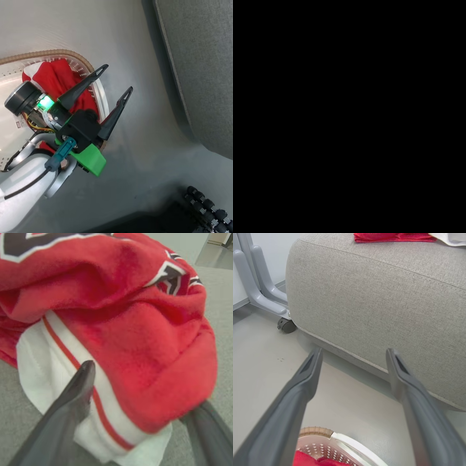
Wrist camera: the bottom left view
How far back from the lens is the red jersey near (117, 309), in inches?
4.0 inches
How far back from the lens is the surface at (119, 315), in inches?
4.0 inches
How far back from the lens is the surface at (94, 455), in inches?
4.0 inches
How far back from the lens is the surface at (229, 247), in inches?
122.9 inches
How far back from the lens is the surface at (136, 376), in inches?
3.6 inches
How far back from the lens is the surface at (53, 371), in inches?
4.6 inches
